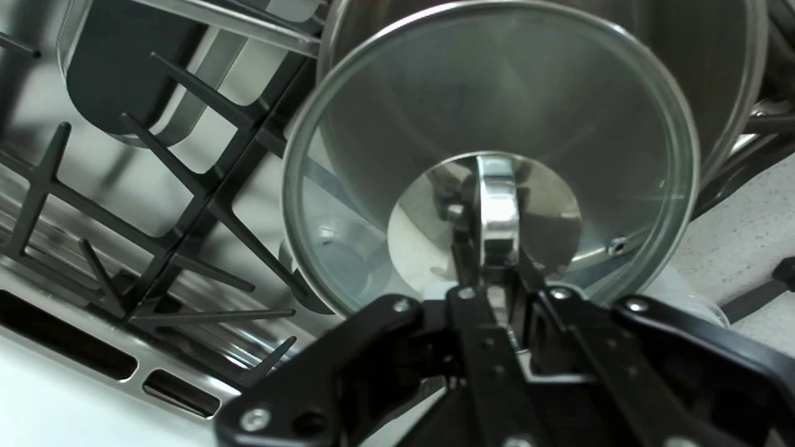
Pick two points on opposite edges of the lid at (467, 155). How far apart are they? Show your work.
True size: about 15.6 cm
Edge pixels: (284, 164), (697, 144)
Size in pixels = sqrt((697 - 284)^2 + (164 - 144)^2) = 413 px
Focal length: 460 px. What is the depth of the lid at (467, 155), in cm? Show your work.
Distance from the camera = focal length * true size / size in pixels = 460 * 15.6 / 413 = 17.4 cm
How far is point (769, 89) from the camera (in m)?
0.304
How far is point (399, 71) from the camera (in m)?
0.163
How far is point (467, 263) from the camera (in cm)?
14.9
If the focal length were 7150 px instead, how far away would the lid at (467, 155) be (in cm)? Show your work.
Distance from the camera = focal length * true size / size in pixels = 7150 * 15.6 / 413 = 270.1 cm
